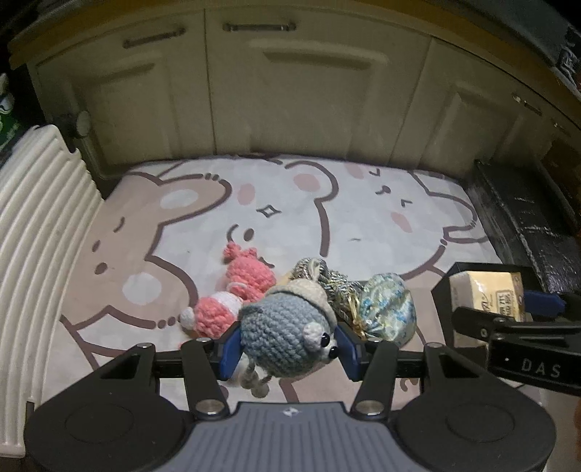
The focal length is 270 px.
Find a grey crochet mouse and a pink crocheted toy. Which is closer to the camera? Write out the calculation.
Grey crochet mouse: pixel (287, 330), depth ≈ 12.7 cm
Pink crocheted toy: pixel (251, 277), depth ≈ 29.4 cm
Comparison: 12.7 < 29.4
Closer to the camera: grey crochet mouse
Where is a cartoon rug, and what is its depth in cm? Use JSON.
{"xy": [150, 254], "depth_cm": 35.5}
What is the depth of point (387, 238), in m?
0.400
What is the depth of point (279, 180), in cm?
44.9
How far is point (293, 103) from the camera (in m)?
0.404
